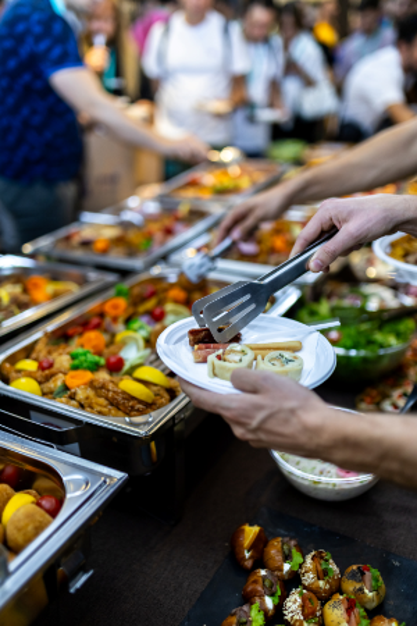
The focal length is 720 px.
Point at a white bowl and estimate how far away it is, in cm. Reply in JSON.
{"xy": [324, 483], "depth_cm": 98.8}
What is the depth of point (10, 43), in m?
1.55
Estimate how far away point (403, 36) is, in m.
2.21
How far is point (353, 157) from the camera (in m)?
1.24
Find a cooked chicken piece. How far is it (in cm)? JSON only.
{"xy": [118, 397], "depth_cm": 100.4}
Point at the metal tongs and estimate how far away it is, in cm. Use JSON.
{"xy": [249, 295], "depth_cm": 88.7}
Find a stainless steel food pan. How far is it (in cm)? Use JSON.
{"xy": [121, 260], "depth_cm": 155.3}
